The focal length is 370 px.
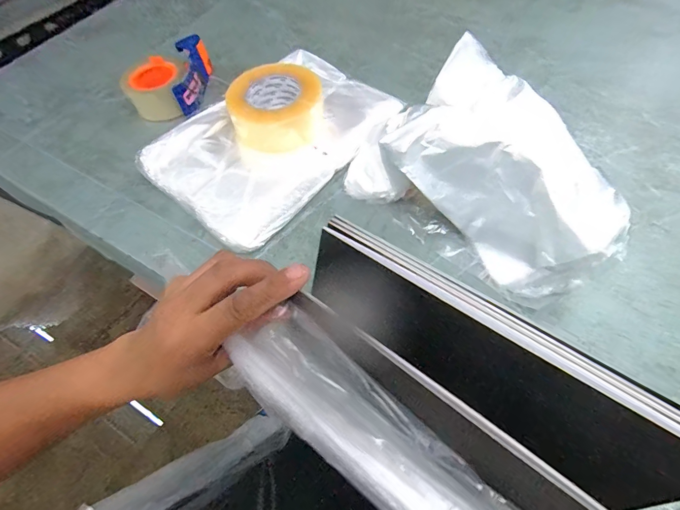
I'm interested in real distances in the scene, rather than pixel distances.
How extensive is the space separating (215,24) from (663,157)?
0.859 meters

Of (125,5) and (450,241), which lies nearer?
(450,241)

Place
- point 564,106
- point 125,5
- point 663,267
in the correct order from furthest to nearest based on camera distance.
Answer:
point 125,5, point 564,106, point 663,267

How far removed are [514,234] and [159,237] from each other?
45.4 cm

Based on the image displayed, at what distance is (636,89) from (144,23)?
1.112 meters

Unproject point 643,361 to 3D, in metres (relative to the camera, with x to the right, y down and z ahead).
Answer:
(0.315, 0.111, 0.380)

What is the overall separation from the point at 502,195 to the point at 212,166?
1.224 ft

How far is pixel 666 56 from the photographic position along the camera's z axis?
665 millimetres

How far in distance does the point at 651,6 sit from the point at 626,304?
797mm

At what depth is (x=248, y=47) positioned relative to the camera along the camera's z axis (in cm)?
73.5

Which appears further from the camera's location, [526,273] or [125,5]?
[125,5]

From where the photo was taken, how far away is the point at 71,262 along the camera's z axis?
159.1cm

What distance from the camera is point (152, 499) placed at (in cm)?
23.4

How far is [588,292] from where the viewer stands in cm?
41.7

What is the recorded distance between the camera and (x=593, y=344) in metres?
0.389

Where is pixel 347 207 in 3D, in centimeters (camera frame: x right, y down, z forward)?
(1.1, -6.6, 50.7)

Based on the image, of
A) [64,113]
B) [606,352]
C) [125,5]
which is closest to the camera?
[606,352]

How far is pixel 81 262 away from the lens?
1596 millimetres

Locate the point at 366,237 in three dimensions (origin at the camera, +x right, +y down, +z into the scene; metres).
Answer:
(0.020, -0.013, 0.272)

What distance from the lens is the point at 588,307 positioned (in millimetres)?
409

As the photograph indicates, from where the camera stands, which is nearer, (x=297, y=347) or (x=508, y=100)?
(x=297, y=347)

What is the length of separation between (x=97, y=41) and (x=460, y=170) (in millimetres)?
984

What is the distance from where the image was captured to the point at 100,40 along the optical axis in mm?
916
